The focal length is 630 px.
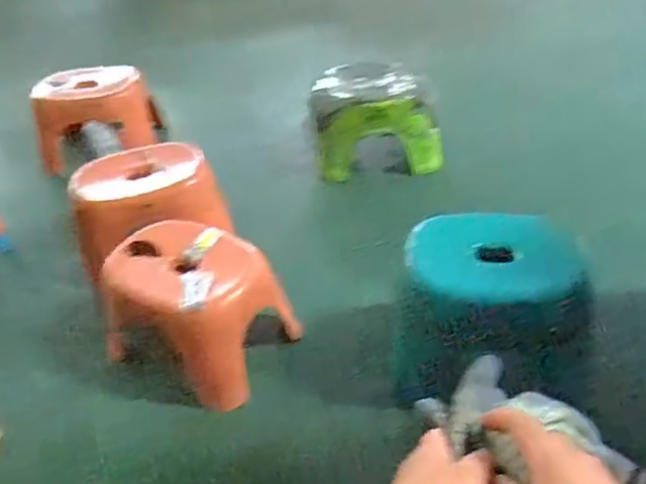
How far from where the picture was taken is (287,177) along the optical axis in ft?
8.912

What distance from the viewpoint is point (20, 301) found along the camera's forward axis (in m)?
1.363

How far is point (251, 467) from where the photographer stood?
107.4 cm

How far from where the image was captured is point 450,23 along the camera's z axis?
2.437m

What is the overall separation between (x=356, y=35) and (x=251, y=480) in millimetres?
1891

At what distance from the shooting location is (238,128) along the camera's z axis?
2.702 m

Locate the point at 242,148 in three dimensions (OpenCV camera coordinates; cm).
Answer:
(-34.5, -40.1, 272.8)

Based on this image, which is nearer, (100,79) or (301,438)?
(301,438)

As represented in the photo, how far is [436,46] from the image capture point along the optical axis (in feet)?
8.091

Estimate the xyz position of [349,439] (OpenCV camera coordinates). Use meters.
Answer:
(0.046, 0.341, 1.077)

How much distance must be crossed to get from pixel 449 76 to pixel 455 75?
26 mm

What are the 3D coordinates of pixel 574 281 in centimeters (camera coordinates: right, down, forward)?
(37.1, 5.9, 91.9)

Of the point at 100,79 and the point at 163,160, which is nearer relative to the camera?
the point at 163,160

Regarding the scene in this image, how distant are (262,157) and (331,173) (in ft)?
3.983

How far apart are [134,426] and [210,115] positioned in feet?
6.069

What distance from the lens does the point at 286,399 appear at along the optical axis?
1112 mm

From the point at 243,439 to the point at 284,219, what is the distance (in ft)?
5.766

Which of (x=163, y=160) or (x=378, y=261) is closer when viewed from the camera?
(x=163, y=160)

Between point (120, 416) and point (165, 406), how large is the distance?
7.4cm

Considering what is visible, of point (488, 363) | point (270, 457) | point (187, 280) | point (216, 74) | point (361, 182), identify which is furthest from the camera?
point (216, 74)

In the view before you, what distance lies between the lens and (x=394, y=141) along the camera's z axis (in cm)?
146.5

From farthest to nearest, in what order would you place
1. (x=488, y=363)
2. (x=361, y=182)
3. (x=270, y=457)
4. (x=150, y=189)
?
(x=361, y=182) > (x=150, y=189) > (x=270, y=457) > (x=488, y=363)

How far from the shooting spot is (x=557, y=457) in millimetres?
364
